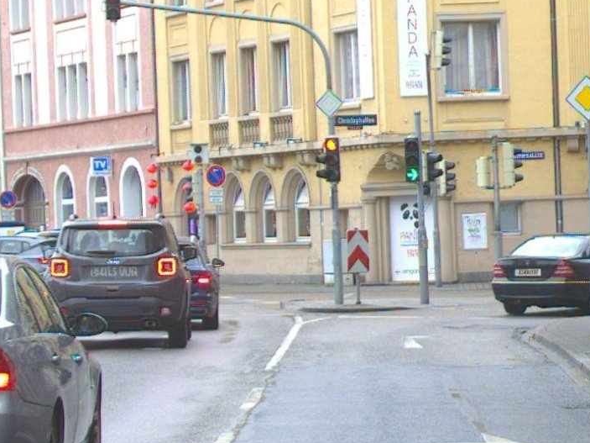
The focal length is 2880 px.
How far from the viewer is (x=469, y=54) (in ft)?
219

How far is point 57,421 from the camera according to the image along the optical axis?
558 inches

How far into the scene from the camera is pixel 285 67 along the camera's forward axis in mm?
79110

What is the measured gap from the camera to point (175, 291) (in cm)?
3575

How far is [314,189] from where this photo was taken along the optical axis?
78.4 metres

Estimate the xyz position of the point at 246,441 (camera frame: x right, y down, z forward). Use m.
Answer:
(-0.34, 1.51, 19.99)

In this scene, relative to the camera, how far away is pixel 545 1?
71.8 m

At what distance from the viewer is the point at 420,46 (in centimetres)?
7196

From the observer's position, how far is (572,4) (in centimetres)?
7182

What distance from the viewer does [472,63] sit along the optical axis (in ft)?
237
